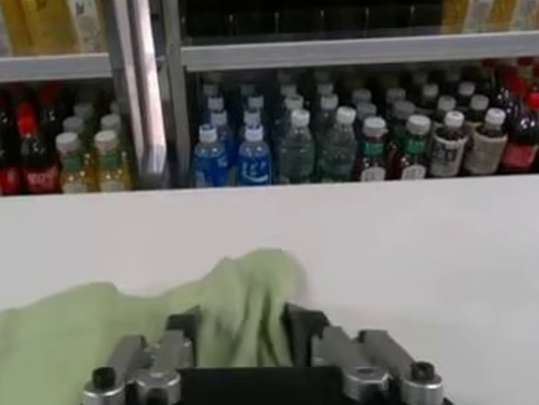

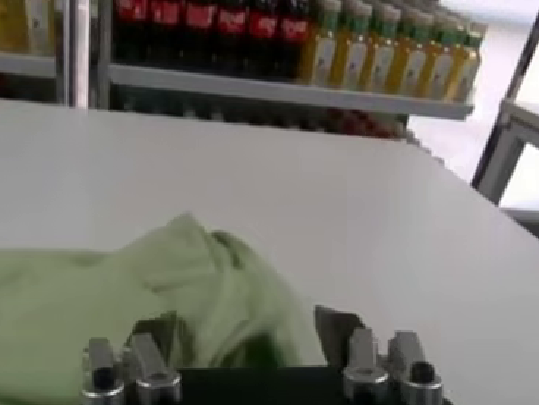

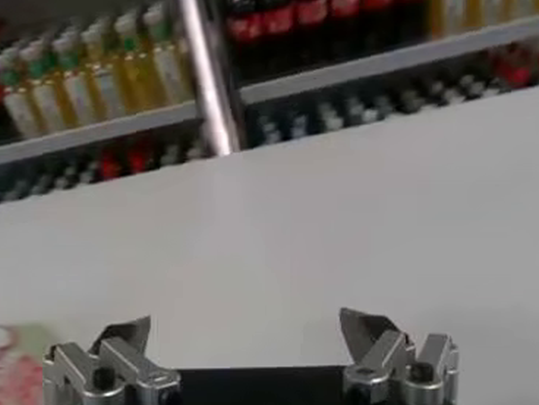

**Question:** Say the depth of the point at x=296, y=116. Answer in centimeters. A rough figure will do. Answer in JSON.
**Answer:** {"result_cm": 128}

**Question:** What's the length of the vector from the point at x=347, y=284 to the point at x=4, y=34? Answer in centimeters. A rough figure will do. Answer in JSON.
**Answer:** {"result_cm": 130}

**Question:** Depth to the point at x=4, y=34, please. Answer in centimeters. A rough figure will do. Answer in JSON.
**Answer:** {"result_cm": 125}

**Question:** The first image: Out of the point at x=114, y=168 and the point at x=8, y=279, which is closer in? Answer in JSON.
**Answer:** {"result": "point at x=8, y=279"}

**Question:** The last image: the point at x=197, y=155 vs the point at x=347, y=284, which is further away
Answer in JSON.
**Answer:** {"result": "point at x=197, y=155"}

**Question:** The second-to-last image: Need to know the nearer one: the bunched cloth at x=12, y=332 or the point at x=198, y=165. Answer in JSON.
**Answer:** {"result": "bunched cloth at x=12, y=332"}

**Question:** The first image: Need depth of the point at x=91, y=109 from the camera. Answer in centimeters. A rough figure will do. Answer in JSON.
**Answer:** {"result_cm": 93}

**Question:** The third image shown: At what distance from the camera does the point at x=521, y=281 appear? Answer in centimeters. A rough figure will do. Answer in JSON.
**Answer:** {"result_cm": 32}

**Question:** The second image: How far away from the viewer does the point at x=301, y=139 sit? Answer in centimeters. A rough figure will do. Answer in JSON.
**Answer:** {"result_cm": 59}

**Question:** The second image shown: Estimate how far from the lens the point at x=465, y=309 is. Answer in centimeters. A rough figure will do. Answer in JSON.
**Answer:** {"result_cm": 33}

